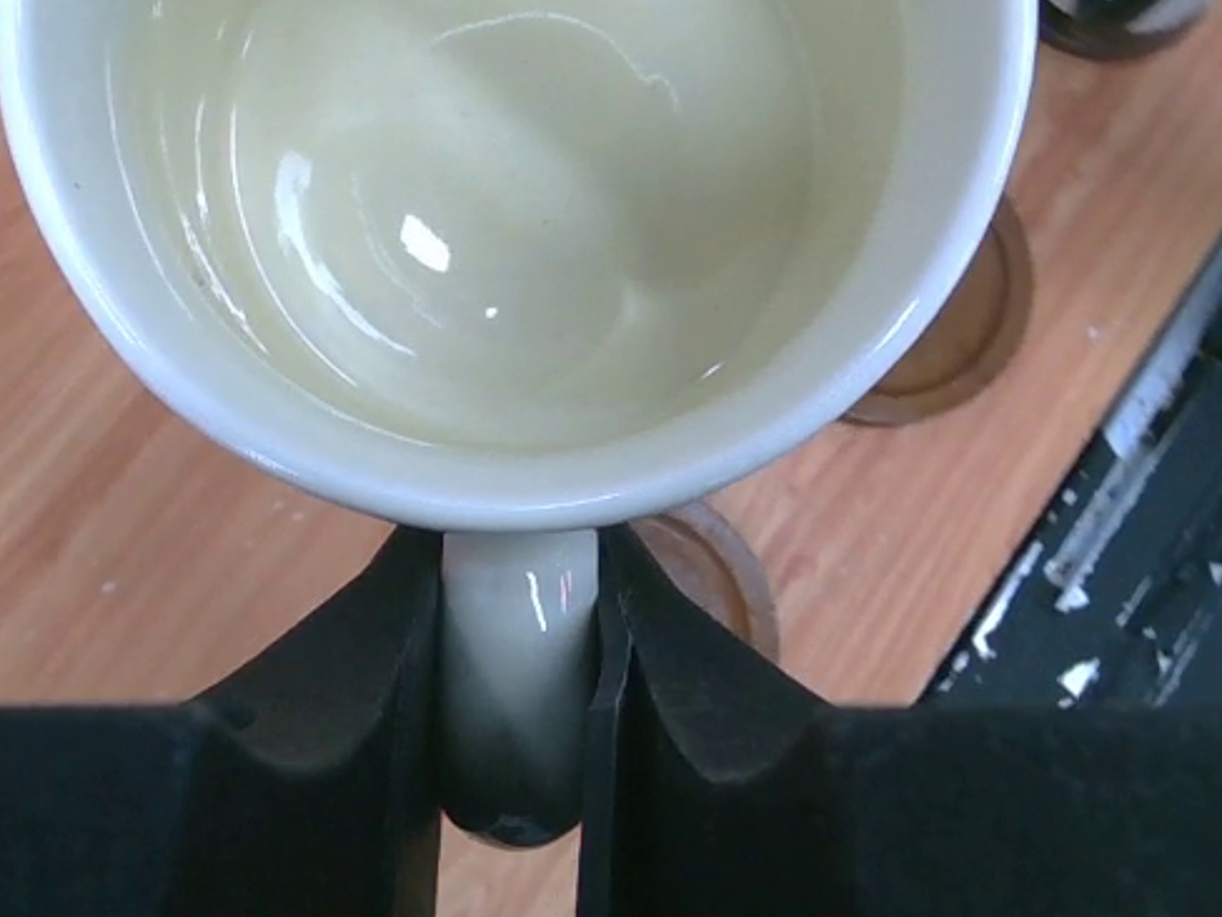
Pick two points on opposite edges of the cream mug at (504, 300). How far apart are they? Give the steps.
Actual size ≈ 7.3 cm
Endpoints: (83, 300), (940, 300)
Apparent size = 940 - 83 = 857 px
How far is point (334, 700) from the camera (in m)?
0.075
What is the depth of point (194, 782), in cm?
3.4
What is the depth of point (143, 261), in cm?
9.9
